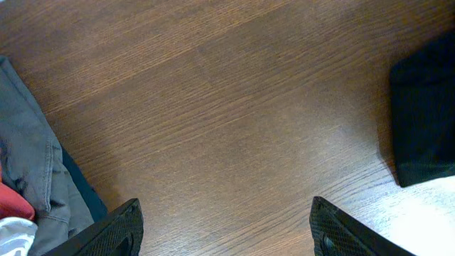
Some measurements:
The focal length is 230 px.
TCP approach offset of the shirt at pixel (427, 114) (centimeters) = 18
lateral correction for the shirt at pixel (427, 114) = right
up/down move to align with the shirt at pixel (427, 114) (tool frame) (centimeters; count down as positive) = 3
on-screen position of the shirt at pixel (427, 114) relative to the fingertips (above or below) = above
